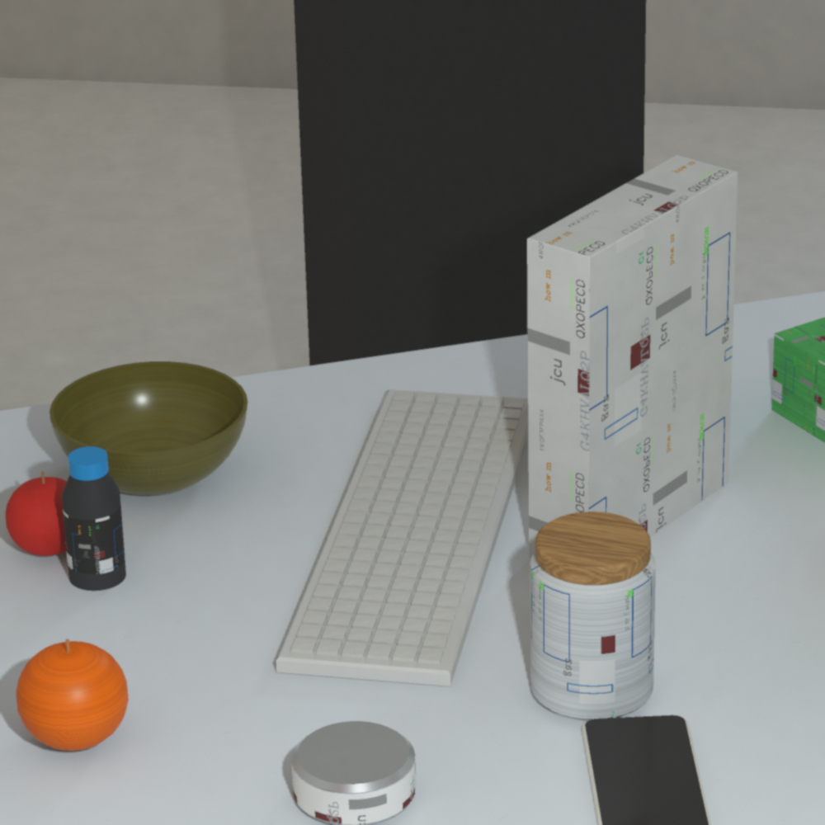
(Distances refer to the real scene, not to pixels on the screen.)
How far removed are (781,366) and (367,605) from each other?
0.473 meters

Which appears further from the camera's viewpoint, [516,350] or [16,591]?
[516,350]

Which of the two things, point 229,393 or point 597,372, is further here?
point 229,393

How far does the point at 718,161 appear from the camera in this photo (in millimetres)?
5100

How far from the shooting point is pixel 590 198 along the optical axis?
3.484 meters

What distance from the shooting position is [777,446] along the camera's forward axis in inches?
100.52

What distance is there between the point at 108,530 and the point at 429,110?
1.138 m

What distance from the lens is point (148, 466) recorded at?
8.015ft

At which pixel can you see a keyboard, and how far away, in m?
(411, 541), 2.396 m

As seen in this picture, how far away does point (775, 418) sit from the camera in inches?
102.24

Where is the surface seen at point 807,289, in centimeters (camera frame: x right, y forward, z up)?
(59.9, 466.0, 18.6)

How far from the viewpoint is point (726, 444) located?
247.9 centimetres

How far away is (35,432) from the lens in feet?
8.547

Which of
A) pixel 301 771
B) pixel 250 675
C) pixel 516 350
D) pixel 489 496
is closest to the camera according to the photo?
pixel 301 771

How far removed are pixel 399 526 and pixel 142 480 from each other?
0.697ft

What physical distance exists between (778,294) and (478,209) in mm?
1288

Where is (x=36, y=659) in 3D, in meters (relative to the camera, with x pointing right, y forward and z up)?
(-0.264, 2.162, -0.174)

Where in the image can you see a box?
[633,349]

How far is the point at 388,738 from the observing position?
2.122m
